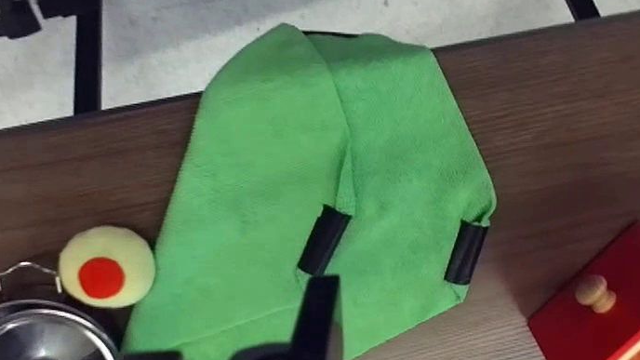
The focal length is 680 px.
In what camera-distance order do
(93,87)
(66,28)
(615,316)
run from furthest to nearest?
1. (66,28)
2. (93,87)
3. (615,316)

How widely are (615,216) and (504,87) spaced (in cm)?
12.9

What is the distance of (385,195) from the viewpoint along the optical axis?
46.2cm

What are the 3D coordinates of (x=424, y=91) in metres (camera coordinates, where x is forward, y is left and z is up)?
(0.439, -0.068, 0.057)

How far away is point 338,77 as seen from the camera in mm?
437

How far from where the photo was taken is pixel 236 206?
46.1 cm

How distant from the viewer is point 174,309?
483 millimetres

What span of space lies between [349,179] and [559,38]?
0.163 metres

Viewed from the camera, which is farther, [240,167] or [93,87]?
[93,87]

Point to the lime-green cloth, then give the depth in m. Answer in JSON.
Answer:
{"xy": [292, 176], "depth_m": 0.456}

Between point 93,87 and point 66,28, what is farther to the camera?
point 66,28

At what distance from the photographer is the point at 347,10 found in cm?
110.9

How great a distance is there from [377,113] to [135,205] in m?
0.168

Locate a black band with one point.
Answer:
(325,240)

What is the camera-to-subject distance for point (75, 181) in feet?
1.500

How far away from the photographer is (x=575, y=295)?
1.529ft

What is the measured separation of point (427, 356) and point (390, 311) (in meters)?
0.055

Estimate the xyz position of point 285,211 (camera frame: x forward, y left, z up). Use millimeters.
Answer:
(464, 22, -22)

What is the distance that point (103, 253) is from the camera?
45.6cm
